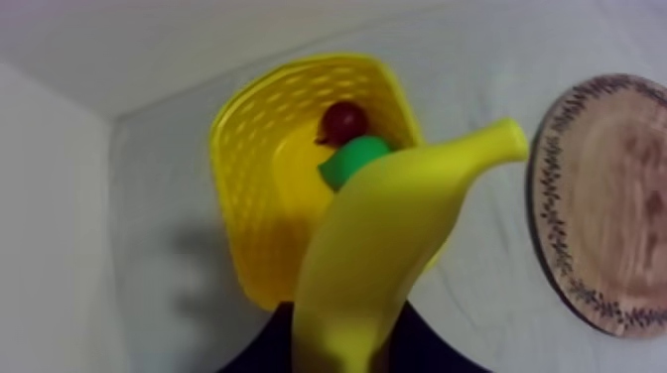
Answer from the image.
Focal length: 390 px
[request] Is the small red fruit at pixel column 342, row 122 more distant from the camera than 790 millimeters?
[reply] no
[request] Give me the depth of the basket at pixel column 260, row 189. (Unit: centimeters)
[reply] Depth: 40.5 centimeters.
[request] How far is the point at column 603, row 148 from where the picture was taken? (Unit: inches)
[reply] Estimated at 14.8 inches.
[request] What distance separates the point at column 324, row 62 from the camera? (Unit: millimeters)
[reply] I'd say 372 millimeters.
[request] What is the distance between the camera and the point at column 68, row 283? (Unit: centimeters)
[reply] The point at column 68, row 283 sits about 38.2 centimeters away.
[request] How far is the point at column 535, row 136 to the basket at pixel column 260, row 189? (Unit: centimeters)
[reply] About 31.9 centimeters apart.
